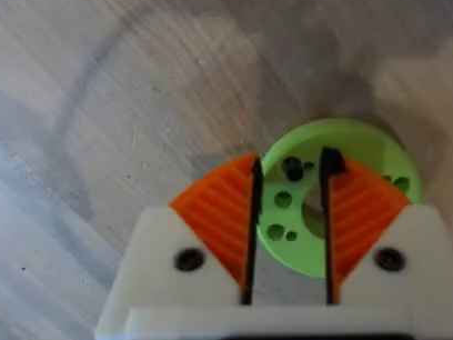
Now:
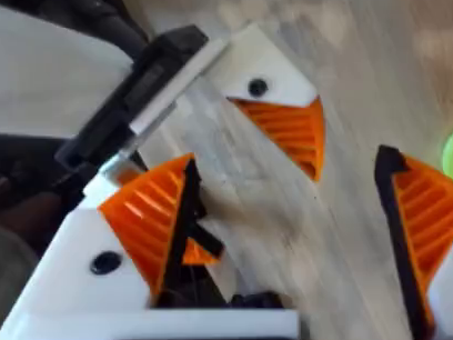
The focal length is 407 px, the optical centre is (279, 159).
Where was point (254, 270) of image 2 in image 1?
out of view
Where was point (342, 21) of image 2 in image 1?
[11, 42]
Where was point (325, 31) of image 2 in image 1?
out of view
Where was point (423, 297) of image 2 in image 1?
on the gripper
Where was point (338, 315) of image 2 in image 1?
out of view
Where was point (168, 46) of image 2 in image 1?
out of view
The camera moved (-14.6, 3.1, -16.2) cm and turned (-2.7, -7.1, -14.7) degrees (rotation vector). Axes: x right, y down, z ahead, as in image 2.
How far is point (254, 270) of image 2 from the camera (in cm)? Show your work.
In image 1: out of view, so can't triangulate
Depth ≈ 48.7 cm
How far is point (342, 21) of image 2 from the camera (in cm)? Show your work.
In image 1: (11, 42)
Lens distortion: small
With the camera's turn undone = (11, 42) rotated by (2.7, 7.1, 14.7) degrees = (112, -26)
Disparity in x = 112 − 342 = -230 px
Pixels from centre = 112 − 279 = -167 px
Depth = (focal length × move right − pixels from centre × move ahead) / disparity = (407 × (-14.6) − (-167) × (-16.2)) / (-230) = (-5942.2 − 2705.4) / (-230) = -8647.6 / (-230) = 37.6 cm
